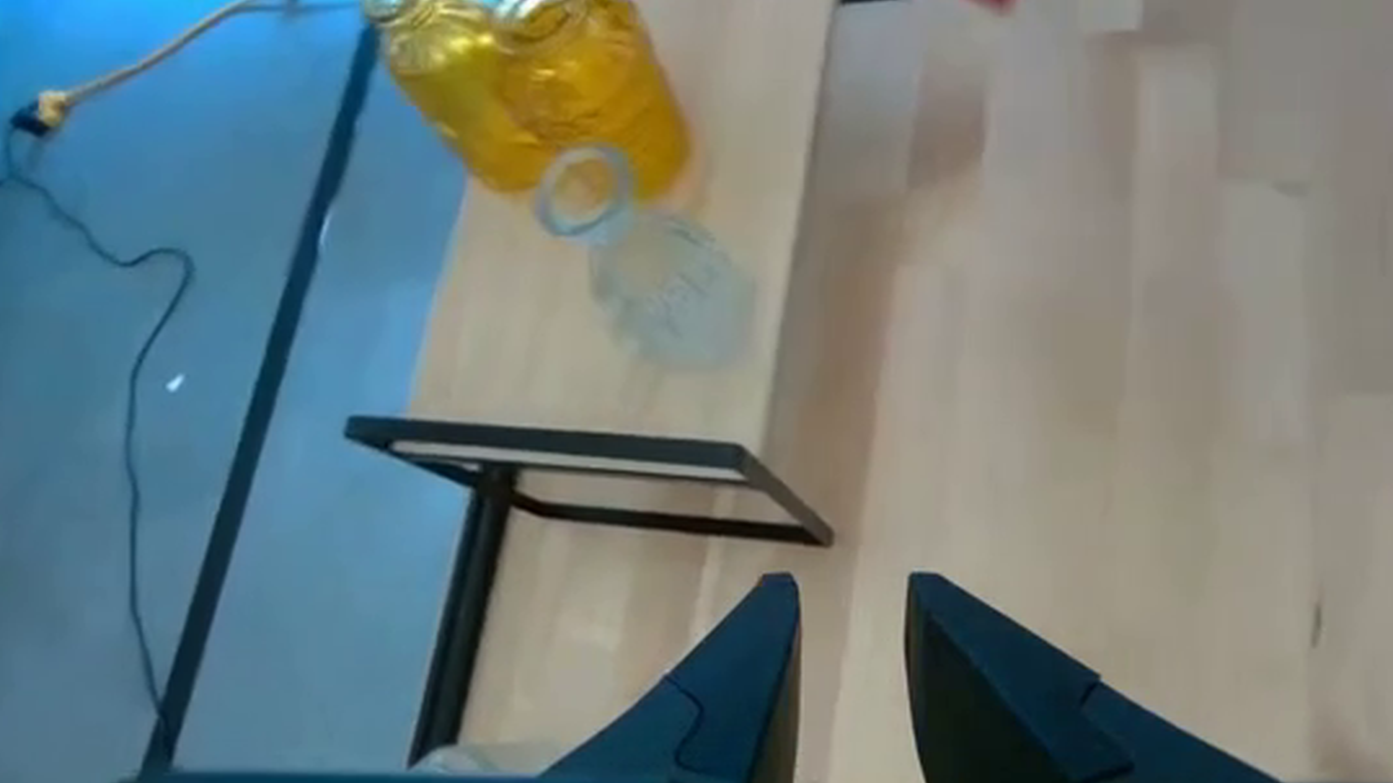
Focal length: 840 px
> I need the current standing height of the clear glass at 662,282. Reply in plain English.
The clear glass at 662,282 rises 25.5 centimeters from the table.
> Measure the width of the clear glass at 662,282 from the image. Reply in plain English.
To grasp the clear glass at 662,282, the gripper must open about 4.8 centimeters.
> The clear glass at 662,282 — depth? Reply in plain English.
The camera's distance to the clear glass at 662,282 comes out to 33.5 centimeters.
